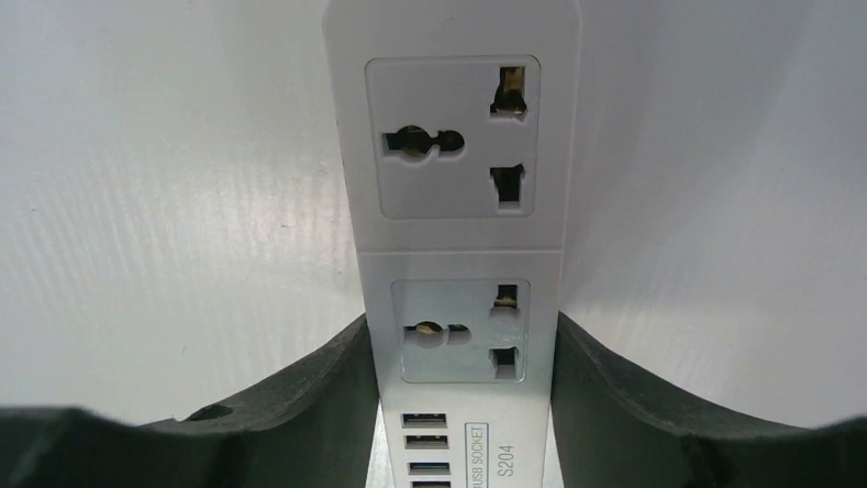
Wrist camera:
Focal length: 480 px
tool tip to the white power strip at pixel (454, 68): 0.081 meters
